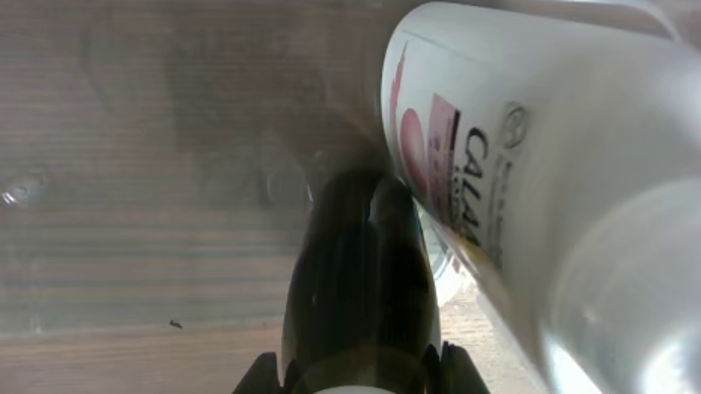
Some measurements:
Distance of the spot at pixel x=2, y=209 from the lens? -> The camera is 149 mm from the spot at pixel x=2, y=209.
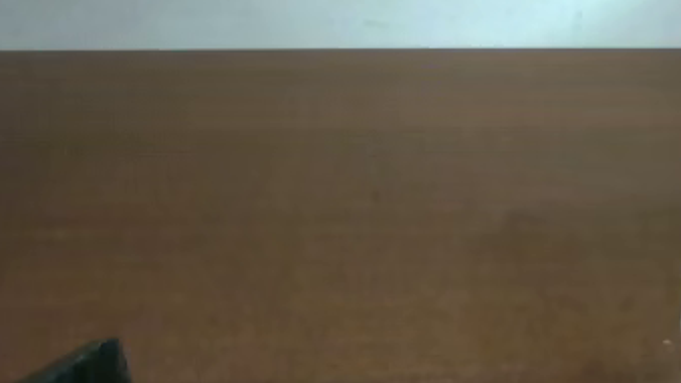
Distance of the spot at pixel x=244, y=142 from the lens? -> The camera is 498 mm from the spot at pixel x=244, y=142.
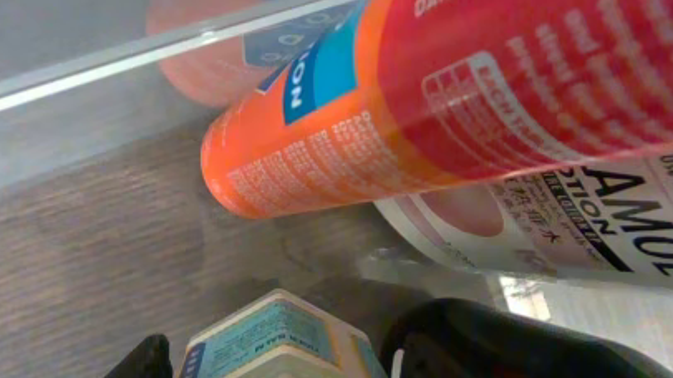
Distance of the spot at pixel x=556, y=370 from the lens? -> The camera is 101 mm from the spot at pixel x=556, y=370.
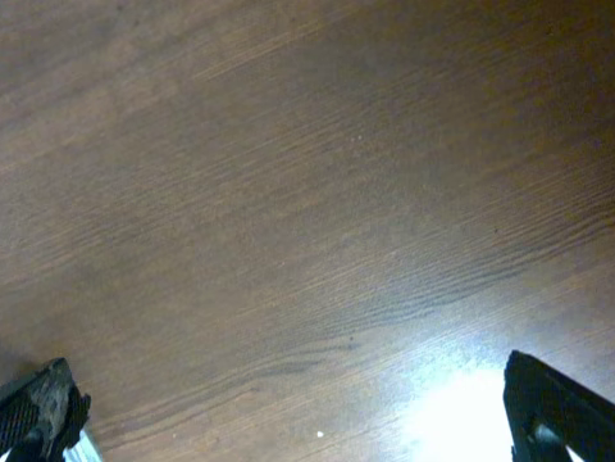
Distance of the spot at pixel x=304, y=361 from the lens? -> The camera is 373 mm from the spot at pixel x=304, y=361.
